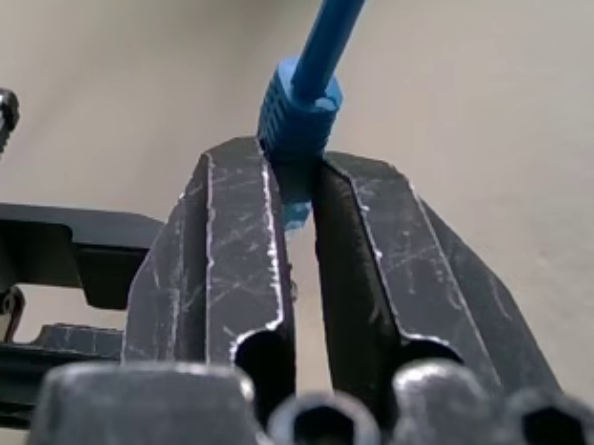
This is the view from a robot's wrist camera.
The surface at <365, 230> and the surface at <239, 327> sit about 2.0 centimetres from each other.
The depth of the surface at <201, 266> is 7.1 centimetres.
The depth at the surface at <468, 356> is 6.6 centimetres.
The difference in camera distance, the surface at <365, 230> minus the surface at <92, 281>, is -9.4 centimetres.
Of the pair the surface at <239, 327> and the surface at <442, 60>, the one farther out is the surface at <442, 60>.
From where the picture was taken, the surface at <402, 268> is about 7.4 centimetres away.
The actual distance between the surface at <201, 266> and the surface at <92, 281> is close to 10.9 centimetres.
